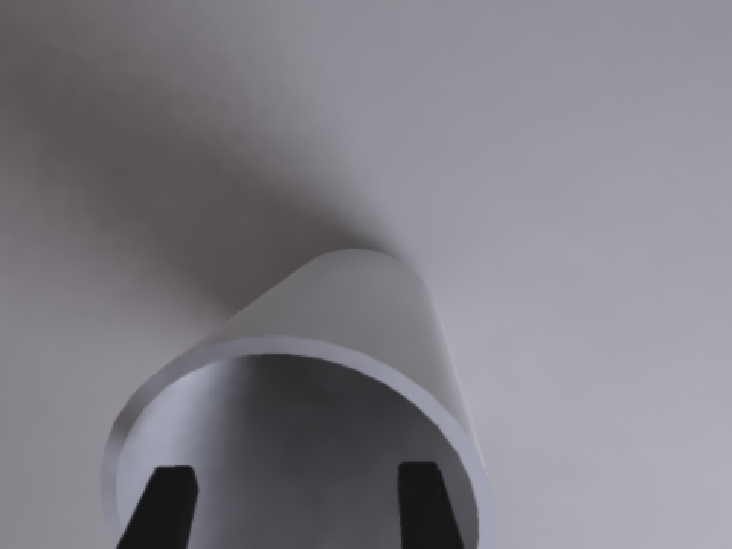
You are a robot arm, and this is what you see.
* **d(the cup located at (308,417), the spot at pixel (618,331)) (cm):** 9.0
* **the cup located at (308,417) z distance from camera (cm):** 18.6
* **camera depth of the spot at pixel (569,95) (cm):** 16.7
